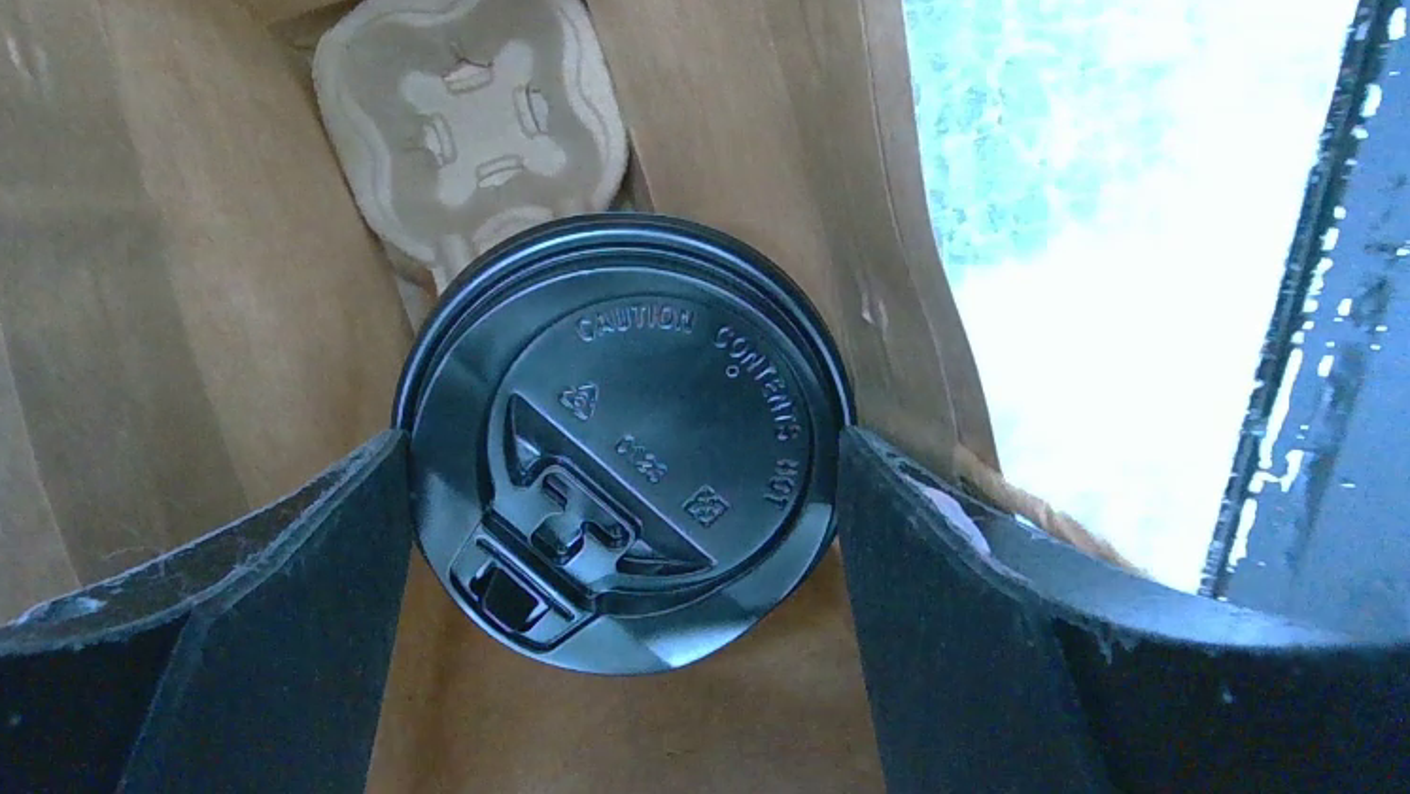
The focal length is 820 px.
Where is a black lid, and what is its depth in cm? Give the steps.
Location: (626, 397)
Endpoints: (622, 214), (622, 672)
Span in pixels = 672 - 214 = 458 px
Actual span: about 8.3 cm
Distance from the camera = focal length * actual span / span in pixels = 820 * 8.3 / 458 = 14.9 cm
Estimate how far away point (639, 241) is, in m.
0.141
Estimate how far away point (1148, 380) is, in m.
0.289
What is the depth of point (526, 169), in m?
0.273
